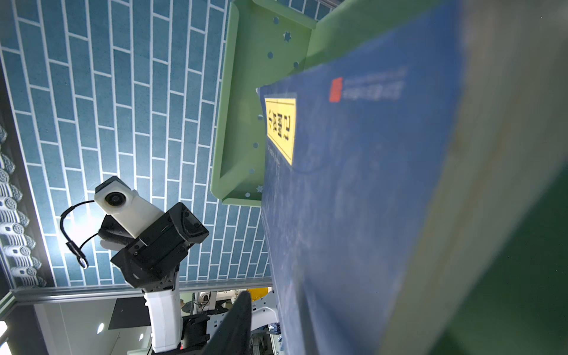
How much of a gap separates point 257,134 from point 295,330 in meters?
0.202

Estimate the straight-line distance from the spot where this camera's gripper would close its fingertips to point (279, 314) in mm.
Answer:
20

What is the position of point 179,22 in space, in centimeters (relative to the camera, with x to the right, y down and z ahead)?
(-27.4, -38.5, 50.4)

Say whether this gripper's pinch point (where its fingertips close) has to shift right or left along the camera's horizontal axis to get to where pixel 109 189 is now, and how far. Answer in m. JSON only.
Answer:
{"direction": "left", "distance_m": 0.223}

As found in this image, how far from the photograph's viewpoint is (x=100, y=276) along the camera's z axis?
70.8cm

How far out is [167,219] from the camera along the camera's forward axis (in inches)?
11.15

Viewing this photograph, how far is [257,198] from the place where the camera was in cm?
26.4

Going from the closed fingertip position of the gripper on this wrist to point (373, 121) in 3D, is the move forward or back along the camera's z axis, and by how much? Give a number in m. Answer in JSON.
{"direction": "back", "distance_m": 0.048}

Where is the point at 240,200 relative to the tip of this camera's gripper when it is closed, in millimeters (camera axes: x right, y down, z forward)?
(-58, -33, 150)

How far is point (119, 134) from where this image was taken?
556 mm

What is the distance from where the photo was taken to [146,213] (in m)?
0.288

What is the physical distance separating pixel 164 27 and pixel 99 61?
175mm

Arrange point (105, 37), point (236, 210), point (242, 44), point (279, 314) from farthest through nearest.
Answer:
point (236, 210)
point (105, 37)
point (242, 44)
point (279, 314)

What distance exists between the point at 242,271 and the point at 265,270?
0.107 meters

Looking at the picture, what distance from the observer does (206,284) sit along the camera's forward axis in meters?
0.851

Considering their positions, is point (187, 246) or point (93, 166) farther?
point (93, 166)

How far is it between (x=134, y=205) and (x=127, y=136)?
0.404 metres

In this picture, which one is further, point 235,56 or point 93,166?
point 93,166

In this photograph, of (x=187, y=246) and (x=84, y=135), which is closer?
(x=187, y=246)

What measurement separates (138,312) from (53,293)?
0.279 meters

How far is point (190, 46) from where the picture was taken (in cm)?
52.8

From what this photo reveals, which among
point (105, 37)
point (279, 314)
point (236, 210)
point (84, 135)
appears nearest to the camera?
point (279, 314)

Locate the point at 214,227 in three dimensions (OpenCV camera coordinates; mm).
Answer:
(-284, 151, 763)

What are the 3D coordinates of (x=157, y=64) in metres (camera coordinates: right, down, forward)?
(-0.342, -0.297, 0.523)

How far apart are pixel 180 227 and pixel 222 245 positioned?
0.564 m

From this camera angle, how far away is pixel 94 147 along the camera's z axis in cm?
55.1

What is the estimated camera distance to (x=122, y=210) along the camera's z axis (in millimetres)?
264
